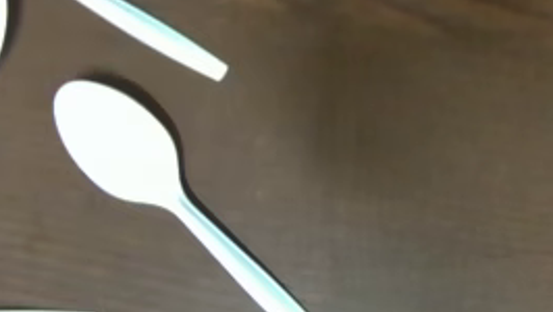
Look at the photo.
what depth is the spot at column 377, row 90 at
314 mm
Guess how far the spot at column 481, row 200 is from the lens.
301 mm
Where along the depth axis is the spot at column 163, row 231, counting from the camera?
316 mm
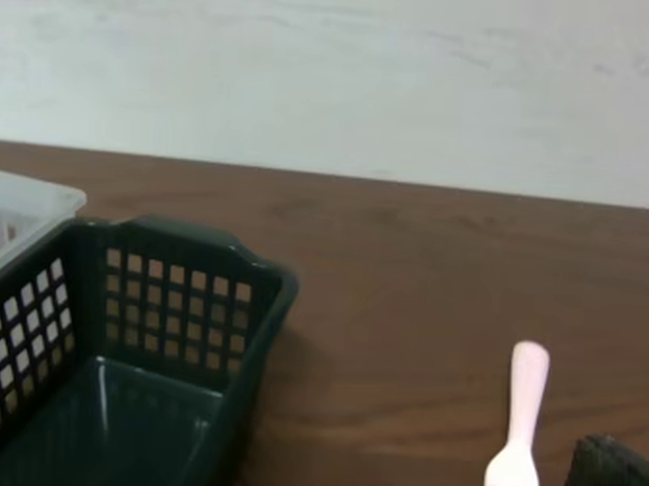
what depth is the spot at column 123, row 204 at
513 mm
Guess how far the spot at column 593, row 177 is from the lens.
641 mm
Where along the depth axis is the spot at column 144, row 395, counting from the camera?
330 mm
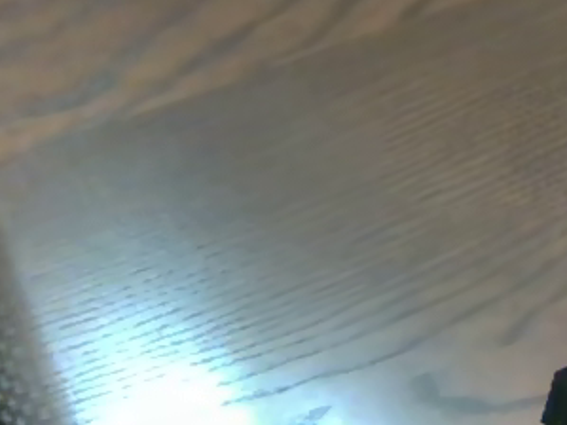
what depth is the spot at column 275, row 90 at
304 mm
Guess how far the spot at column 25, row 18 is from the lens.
288 mm
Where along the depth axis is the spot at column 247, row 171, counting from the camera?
311 mm
